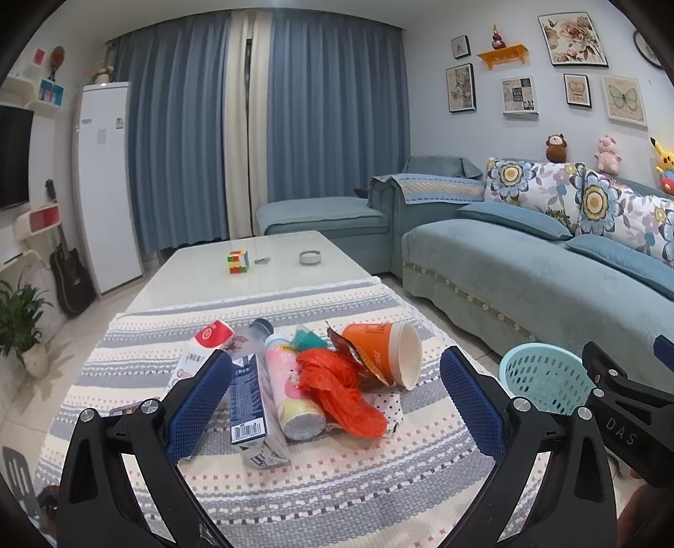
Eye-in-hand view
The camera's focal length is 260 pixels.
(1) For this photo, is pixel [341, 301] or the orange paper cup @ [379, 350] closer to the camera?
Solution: The orange paper cup @ [379, 350]
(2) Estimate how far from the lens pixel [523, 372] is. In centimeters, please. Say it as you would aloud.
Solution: Forty-seven centimetres
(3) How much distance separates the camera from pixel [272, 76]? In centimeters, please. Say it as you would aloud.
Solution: One hundred eighty-three centimetres
